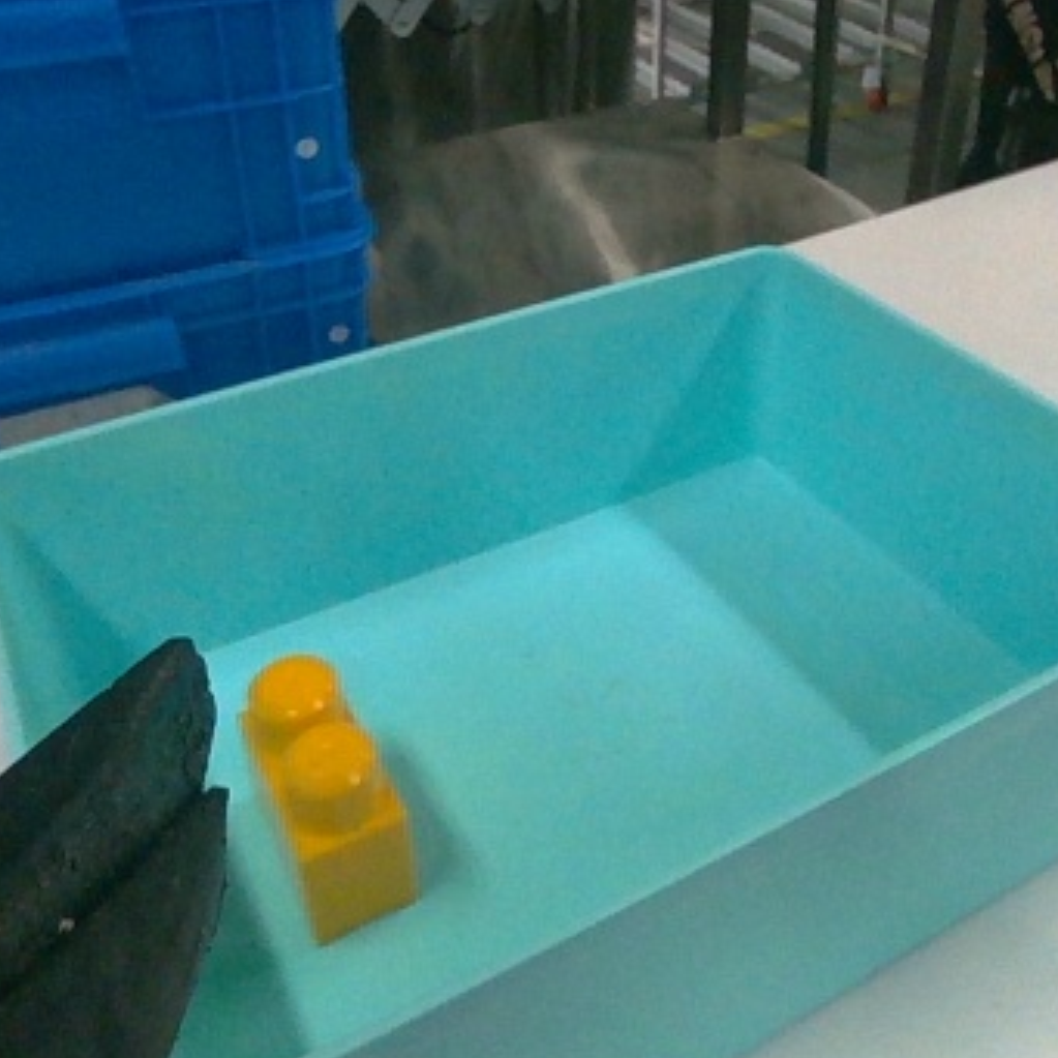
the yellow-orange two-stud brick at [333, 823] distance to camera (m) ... 0.33
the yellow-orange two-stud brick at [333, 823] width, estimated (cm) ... 3
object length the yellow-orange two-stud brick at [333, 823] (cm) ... 8
